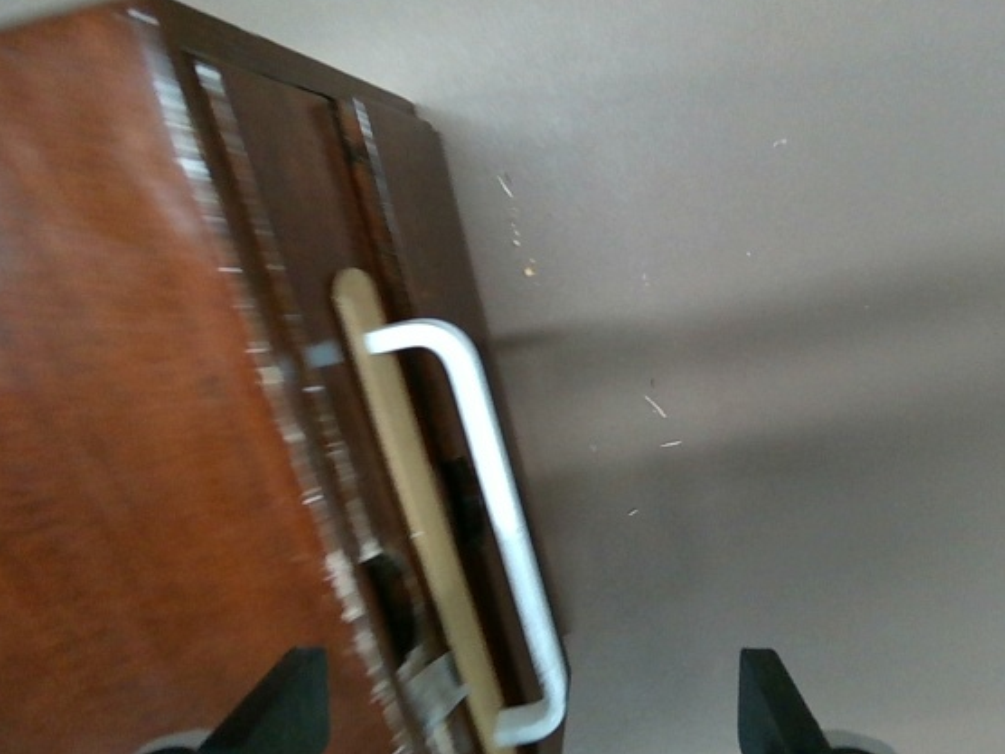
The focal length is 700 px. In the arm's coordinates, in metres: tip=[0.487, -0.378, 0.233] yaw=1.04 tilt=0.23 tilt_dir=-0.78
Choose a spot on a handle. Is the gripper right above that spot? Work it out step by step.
Handle: pixel (530, 722)
Spot straight below the gripper: (583, 380)
Error right in the picture ≈ -0.013 m
Error up in the picture ≈ -0.082 m
Picture right, in the arm's axes = (cos(yaw), sin(yaw)) = (cos(1.04), sin(1.04)) = (0.506, 0.862)
Picture up, in the arm's axes = (-sin(yaw), cos(yaw)) = (-0.862, 0.506)
Move = error right × picture right + error up × picture up = -0.013 × (0.506, 0.862) + (-0.082) × (-0.862, 0.506) = (0.064, -0.053) m
Target = tip + move = (0.487, -0.378) + (0.064, -0.053) = (0.551, -0.431) m
Distance to move = √(0.064² + (-0.053)²) = 0.083 m
Lined up (within 0.02 m)? 0.083 ≥ 0.02, so no
